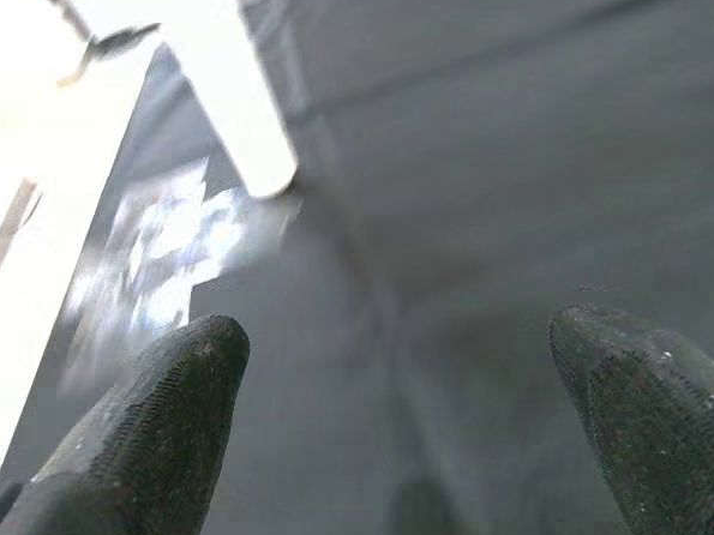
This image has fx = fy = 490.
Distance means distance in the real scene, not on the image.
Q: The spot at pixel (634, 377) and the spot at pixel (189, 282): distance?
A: 25.9 cm
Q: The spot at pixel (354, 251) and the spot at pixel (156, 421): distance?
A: 20.2 cm
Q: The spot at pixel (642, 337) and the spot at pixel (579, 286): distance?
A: 14.4 cm
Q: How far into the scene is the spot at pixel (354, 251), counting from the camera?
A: 26.4 cm
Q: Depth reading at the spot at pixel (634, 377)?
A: 7.0 cm
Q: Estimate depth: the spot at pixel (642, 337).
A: 7.3 cm
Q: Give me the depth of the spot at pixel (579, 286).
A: 20.7 cm
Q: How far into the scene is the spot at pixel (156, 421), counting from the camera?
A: 6.6 cm
